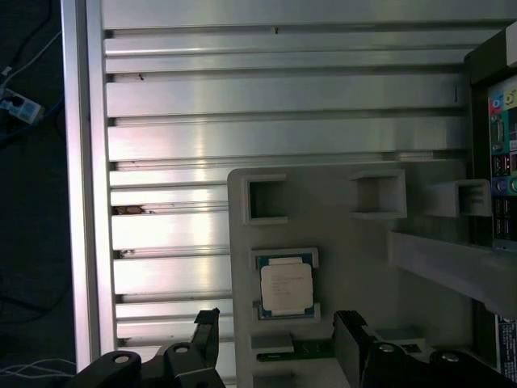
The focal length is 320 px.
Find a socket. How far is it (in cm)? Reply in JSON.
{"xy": [29, 112], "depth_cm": 106.2}
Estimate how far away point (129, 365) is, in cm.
9.4
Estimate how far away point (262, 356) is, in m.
0.26
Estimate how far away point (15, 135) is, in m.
1.06
